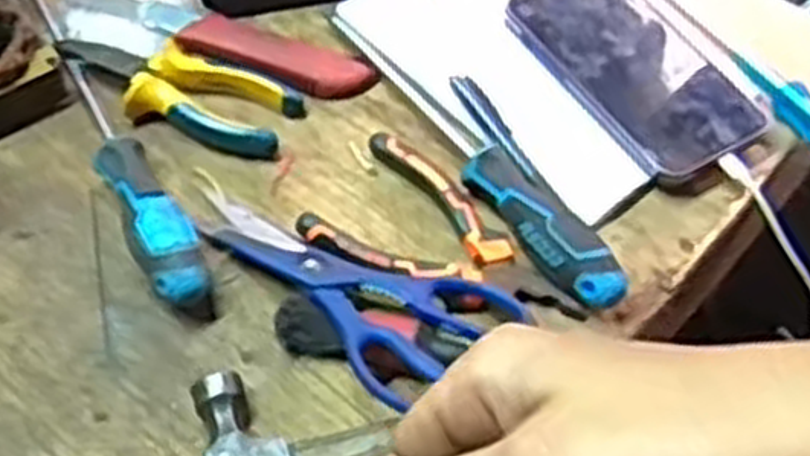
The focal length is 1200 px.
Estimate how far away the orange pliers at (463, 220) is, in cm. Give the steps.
Edges: (297, 219), (588, 311)
Real span parallel to the image plane ≈ 16.4 cm
Span in pixels = √((588 - 297)² + (311 - 219)²) = 305 px
Depth = focal length · real span / span in pixels = 1200 · 16.4 / 305 = 64.5 cm
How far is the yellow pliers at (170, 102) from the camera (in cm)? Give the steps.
Edges: (60, 39), (299, 118)
Real span parallel to the image plane ≈ 15.0 cm
Span in pixels = √((299 - 60)² + (118 - 39)²) = 252 px
Depth = focal length · real span / span in pixels = 1200 · 15.0 / 252 = 71.4 cm
